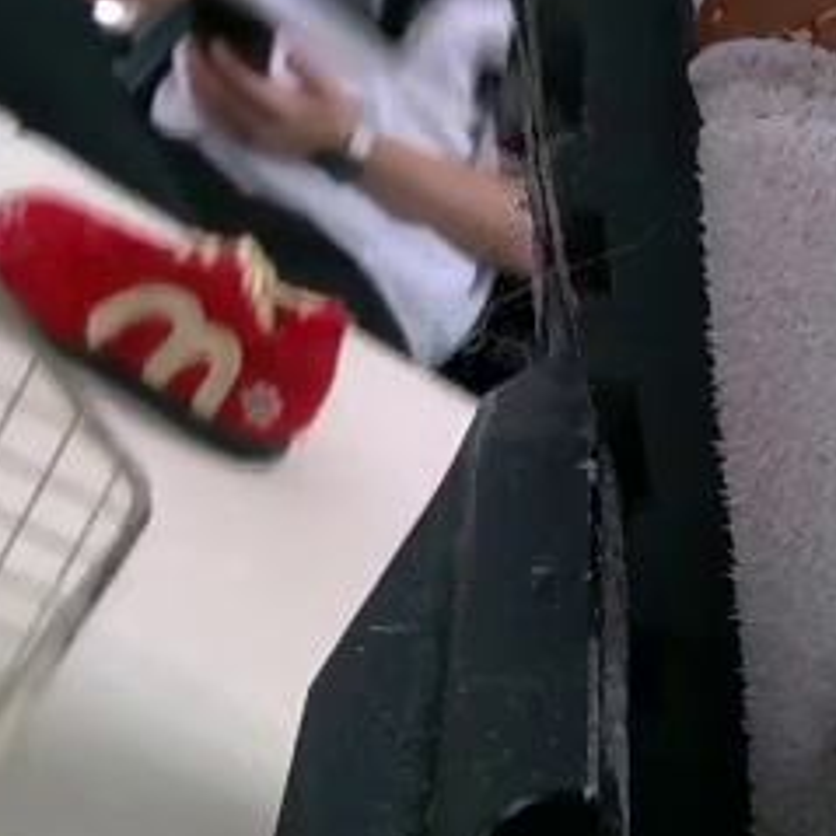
What's the physical length of the red shoe? A rough figure will do. Say it as you would aloud. one hundred fifty-three millimetres
Width across the red shoe, please. A rough figure will do. Say it as you would aloud. sixty-five millimetres
